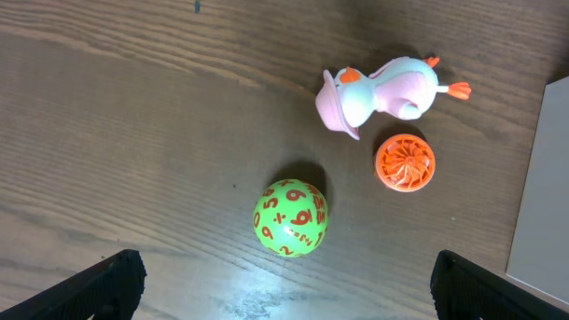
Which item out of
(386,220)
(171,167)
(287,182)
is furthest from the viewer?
(171,167)

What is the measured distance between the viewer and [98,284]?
75mm

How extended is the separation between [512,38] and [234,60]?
0.28 meters

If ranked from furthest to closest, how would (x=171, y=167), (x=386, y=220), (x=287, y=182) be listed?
(x=171, y=167), (x=386, y=220), (x=287, y=182)

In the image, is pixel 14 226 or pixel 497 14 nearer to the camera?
pixel 497 14

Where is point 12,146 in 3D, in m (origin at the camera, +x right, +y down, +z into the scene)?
(-0.302, -0.016, 0.330)

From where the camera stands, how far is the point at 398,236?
292mm

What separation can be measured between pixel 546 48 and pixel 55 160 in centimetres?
51.6

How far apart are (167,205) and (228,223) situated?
6.8cm

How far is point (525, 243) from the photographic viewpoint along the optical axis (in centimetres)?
27.2

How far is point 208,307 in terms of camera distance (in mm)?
302

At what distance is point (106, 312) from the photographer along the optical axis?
83 mm

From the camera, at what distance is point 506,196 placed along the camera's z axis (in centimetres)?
28.7

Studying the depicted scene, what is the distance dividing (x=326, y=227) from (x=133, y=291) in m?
0.18

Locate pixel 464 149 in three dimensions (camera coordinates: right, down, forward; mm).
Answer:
(174, -10, 293)

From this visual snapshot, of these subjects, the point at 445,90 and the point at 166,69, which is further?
the point at 166,69

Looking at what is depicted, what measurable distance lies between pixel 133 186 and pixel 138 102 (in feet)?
0.29

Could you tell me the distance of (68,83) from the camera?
33.0cm

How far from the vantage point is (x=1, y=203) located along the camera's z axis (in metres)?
0.33

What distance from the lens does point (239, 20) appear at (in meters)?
0.32

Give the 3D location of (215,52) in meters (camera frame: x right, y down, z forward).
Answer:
(-0.073, -0.114, 0.319)

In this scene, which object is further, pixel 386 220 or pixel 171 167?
pixel 171 167

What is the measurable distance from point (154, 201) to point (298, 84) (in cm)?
19.2
